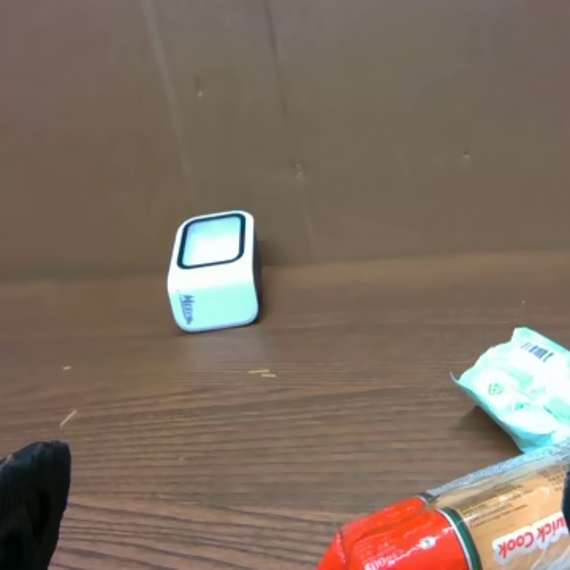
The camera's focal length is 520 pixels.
With the gripper as reference, the cracker pack at pixel [521, 515] sits to the right.
The along-axis distance from the fingertips to the cracker pack at pixel [521, 515] works out to 3 inches.
The up/down offset of the cracker pack at pixel [521, 515] from the tool axis, in the gripper's own frame, is 4 inches down.
